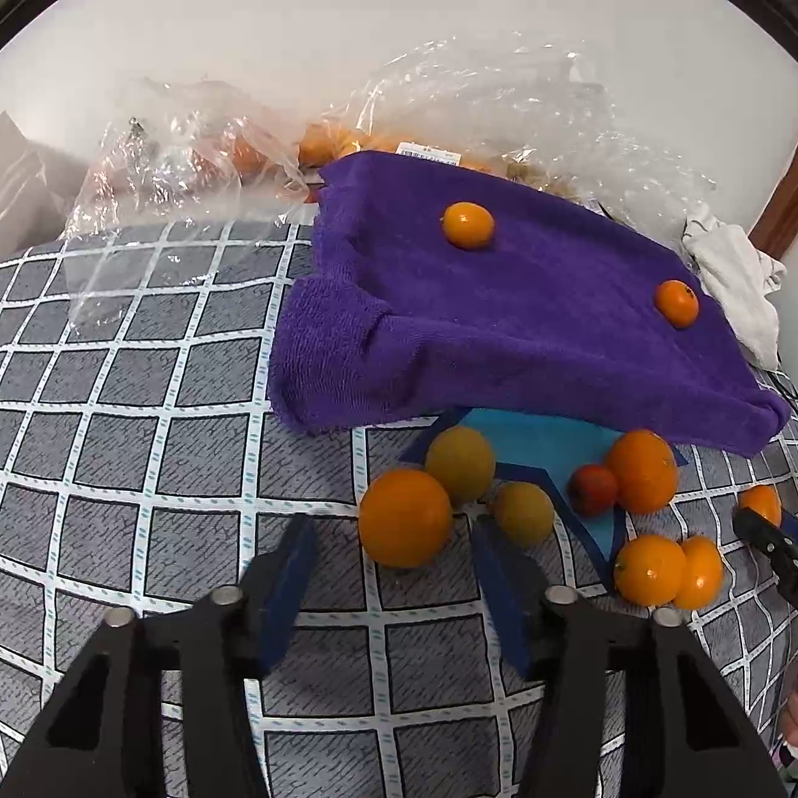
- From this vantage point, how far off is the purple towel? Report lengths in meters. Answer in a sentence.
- The distance between the camera and the purple towel comes out to 0.133 m.
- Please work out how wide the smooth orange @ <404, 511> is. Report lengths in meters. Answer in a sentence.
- The true width of the smooth orange @ <404, 511> is 0.030 m.
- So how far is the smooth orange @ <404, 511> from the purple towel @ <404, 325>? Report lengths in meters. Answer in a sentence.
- A straight line from the smooth orange @ <404, 511> to the purple towel @ <404, 325> would be 0.065 m long.
